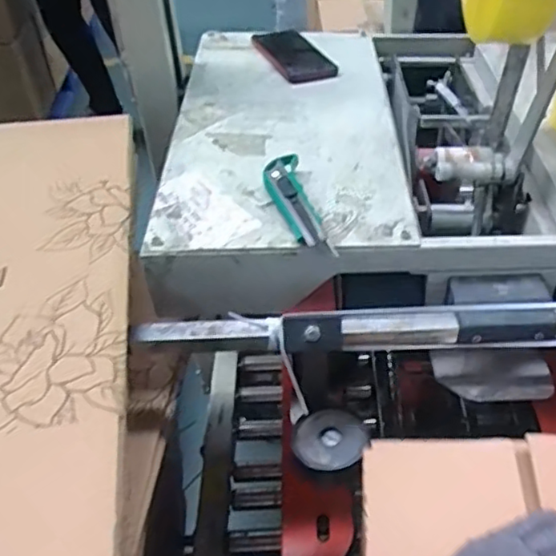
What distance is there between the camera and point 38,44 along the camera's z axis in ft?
8.173

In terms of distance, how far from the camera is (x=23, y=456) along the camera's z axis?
0.455 metres

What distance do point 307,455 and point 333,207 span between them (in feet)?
0.810

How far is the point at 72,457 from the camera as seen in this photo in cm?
45.7

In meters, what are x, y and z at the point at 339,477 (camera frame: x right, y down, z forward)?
(0.079, 0.254, 0.761)

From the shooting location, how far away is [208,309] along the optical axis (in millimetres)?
632

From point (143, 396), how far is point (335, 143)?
0.353m

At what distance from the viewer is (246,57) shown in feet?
2.962

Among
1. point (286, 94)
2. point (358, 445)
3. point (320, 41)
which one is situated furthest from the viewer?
point (320, 41)

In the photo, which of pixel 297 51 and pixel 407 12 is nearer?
pixel 297 51

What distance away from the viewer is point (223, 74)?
0.862 meters

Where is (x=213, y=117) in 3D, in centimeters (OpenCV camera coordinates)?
(-7.6, -19.6, 77.5)

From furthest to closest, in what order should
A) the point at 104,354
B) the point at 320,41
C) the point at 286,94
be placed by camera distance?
1. the point at 320,41
2. the point at 286,94
3. the point at 104,354

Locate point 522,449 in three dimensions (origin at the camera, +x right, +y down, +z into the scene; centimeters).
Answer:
(22.6, 15.8, 53.5)

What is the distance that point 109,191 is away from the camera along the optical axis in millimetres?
674

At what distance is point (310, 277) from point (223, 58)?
0.464 m

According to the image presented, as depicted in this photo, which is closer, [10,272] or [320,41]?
[10,272]

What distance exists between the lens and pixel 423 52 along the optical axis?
0.949 m

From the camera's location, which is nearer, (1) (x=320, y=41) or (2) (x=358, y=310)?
(2) (x=358, y=310)

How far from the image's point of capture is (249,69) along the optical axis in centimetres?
86.9

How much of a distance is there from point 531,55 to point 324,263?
1.002 feet

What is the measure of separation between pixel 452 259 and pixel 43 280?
0.380 metres

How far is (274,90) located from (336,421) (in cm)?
45.2
